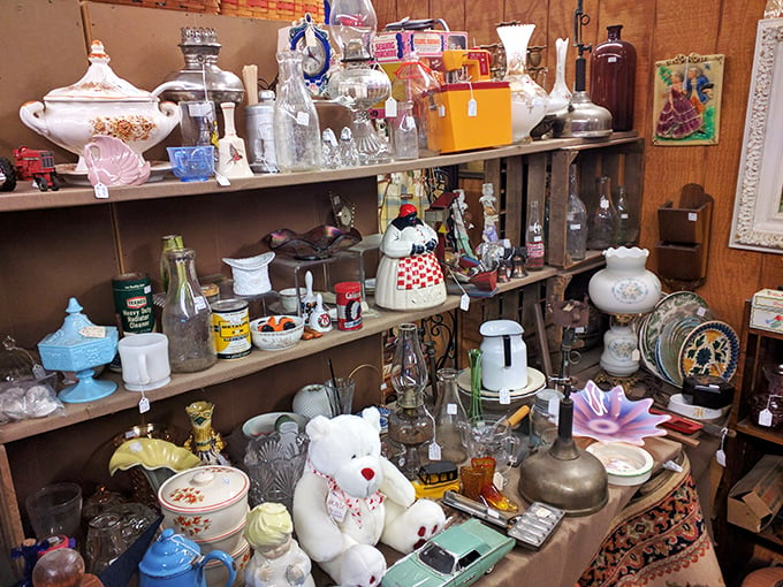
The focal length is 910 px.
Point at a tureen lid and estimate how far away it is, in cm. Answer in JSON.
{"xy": [99, 83], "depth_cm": 168.9}
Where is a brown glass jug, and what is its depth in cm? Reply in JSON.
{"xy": [614, 78], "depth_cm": 290.8}
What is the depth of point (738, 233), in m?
2.772
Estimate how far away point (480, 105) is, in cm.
233.0
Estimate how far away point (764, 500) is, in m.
2.536
